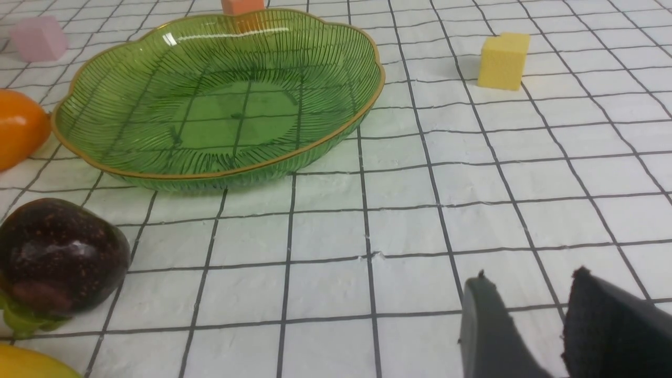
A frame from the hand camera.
Operator: How far does the camera sit from the plate at (336, 131) (centimeters)?
Robot: The camera is 30.8 centimetres from the plate at (336, 131).
Operator: please estimate depth for the spot at (282, 299)
Answer in centimeters.
Robot: Looks like 25.9 centimetres.
Operator: What is the depth value of the spot at (541, 212) (centimeters)?
Robot: That's 29.4 centimetres.
Operator: Is it the case that the spot at (111, 329) is closer to the camera than the spot at (617, 27)? Yes or no?
Robot: yes
Operator: Camera-to-spot at (148, 327) range (centimeters)?
Robot: It's roughly 25.1 centimetres from the lens.
